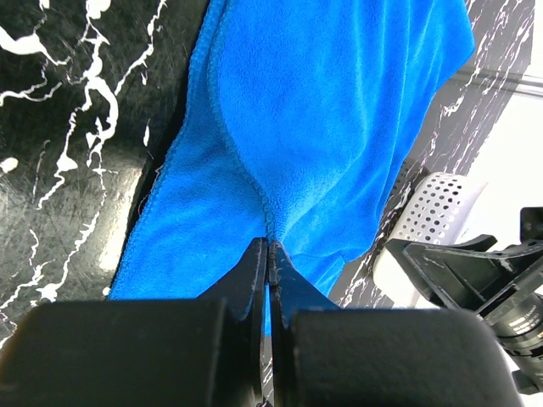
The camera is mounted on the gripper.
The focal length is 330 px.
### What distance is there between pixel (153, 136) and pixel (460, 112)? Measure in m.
Roughly 0.462 m

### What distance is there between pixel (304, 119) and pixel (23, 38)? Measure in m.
Roughly 0.160 m

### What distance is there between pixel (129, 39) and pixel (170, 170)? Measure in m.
Roughly 0.065 m

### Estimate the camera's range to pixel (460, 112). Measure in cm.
Roughly 47.6 cm

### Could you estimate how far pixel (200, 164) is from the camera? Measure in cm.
Roughly 19.5 cm

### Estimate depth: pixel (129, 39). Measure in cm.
Roughly 14.6 cm

